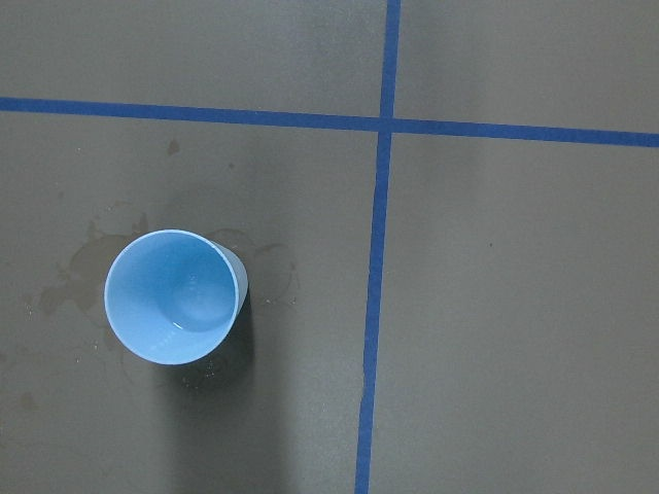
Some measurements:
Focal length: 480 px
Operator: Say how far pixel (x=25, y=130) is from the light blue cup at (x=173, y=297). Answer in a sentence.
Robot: The direct distance between pixel (x=25, y=130) and the light blue cup at (x=173, y=297) works out to 16.9 cm.
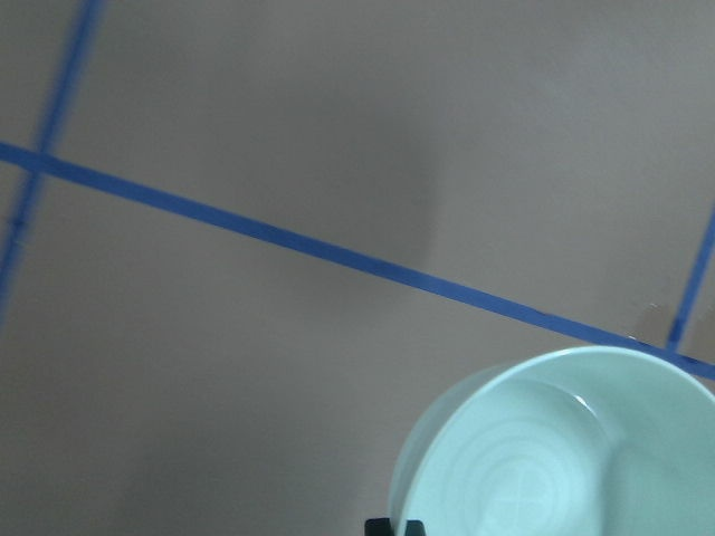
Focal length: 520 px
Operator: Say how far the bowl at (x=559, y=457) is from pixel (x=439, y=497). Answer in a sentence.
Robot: The direct distance between the bowl at (x=559, y=457) and pixel (x=439, y=497) works out to 4.9 cm.
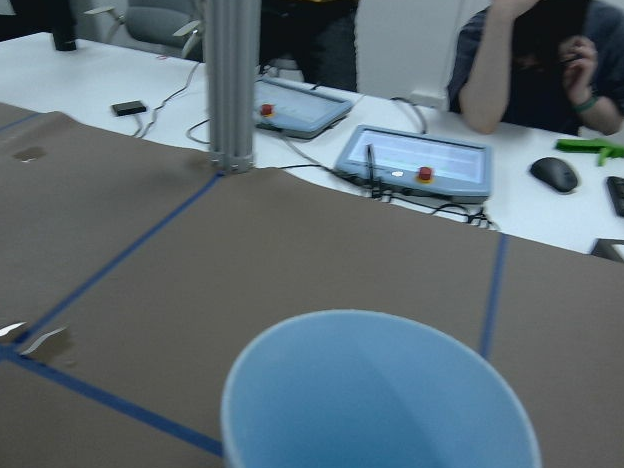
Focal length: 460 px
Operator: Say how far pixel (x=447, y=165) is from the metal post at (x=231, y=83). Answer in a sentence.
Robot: The direct distance between pixel (x=447, y=165) and the metal post at (x=231, y=83) works out to 50.5 cm.
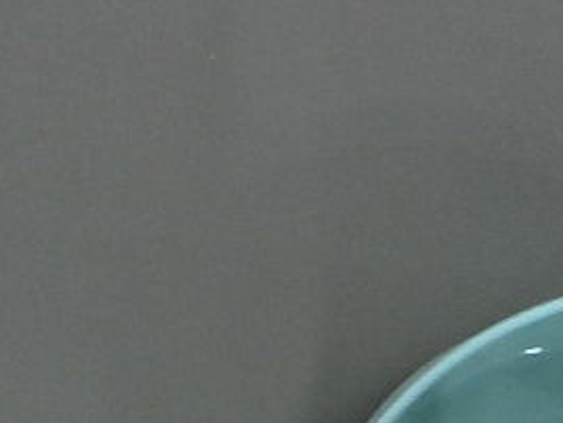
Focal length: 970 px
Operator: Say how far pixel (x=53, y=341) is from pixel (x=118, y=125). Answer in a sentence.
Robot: The direct distance between pixel (x=53, y=341) and pixel (x=118, y=125) works out to 4.2 cm.
